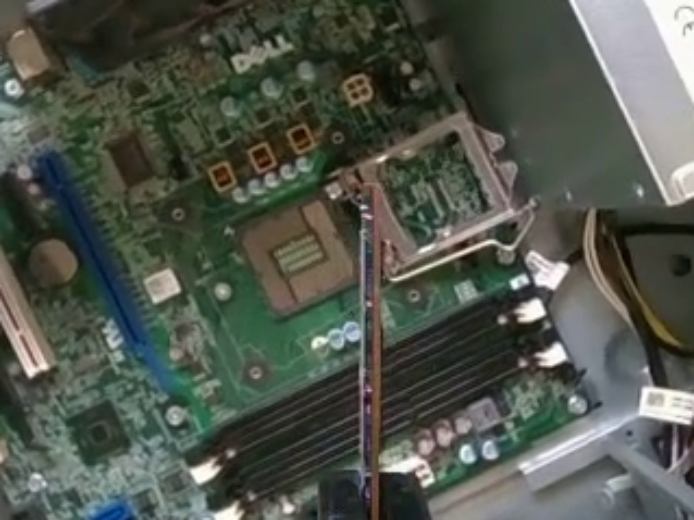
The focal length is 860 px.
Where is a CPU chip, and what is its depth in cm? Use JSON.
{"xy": [296, 251], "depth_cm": 36.6}
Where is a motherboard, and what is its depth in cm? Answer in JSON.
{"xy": [122, 246], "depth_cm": 36.5}
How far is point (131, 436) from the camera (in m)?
0.367
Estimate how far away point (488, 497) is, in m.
0.385
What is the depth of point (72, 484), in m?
0.367
